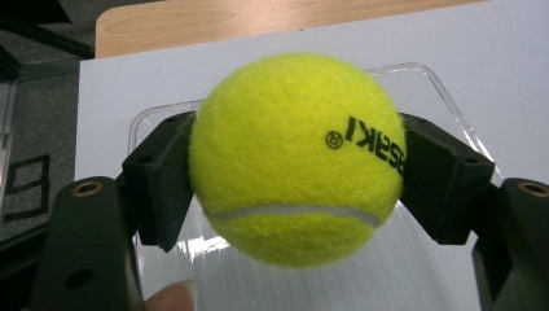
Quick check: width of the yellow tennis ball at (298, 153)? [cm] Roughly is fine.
7
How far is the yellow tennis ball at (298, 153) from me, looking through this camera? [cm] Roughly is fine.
7
